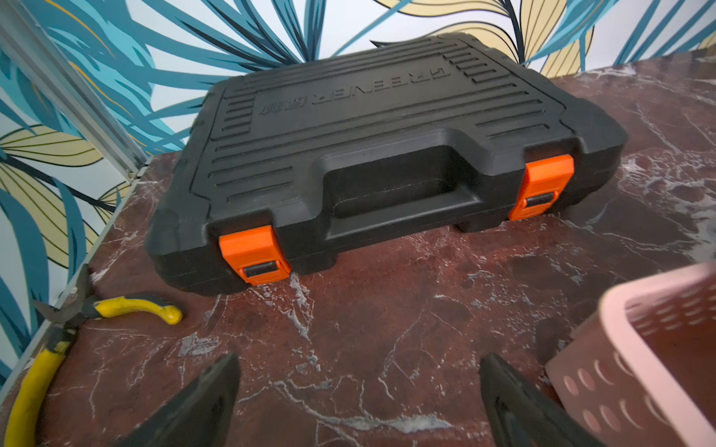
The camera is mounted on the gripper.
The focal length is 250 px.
Q1. Euclidean distance, fingertips → the black tool case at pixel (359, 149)?
(1) 24.2cm
(2) 14.9cm
A1. (2) 14.9cm

